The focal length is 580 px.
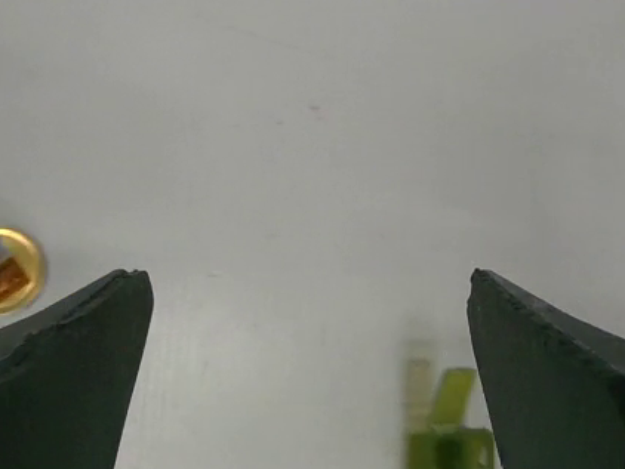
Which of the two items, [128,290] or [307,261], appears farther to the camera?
[307,261]

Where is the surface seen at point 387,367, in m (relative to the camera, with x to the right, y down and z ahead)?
(0.047, 0.083, 0.369)

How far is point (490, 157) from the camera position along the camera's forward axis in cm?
44.8

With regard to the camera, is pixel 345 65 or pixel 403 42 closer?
pixel 345 65

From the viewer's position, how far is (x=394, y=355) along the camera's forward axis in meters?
0.373

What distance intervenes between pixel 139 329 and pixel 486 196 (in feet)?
1.143

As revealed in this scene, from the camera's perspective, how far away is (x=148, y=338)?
0.283 m

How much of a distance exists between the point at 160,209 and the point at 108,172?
0.031 metres

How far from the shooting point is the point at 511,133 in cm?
46.6

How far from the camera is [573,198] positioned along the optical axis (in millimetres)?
509

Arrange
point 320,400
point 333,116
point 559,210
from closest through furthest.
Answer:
1. point 320,400
2. point 333,116
3. point 559,210

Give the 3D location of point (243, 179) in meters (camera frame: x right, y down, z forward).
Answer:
(-0.038, -0.031, 0.321)

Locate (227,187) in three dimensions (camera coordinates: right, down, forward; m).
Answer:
(-0.046, -0.026, 0.315)

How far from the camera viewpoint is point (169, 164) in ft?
0.973

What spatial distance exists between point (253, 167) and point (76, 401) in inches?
9.07

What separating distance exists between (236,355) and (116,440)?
0.602 feet

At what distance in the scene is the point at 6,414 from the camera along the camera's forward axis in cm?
8.2

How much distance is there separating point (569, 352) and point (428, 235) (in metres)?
0.313

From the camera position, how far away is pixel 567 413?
9.0cm

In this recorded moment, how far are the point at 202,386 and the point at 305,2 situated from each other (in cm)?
23.7

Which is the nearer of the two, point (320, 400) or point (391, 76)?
point (320, 400)

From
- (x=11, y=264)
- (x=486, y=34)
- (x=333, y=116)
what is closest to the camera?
(x=11, y=264)

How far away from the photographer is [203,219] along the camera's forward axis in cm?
30.5
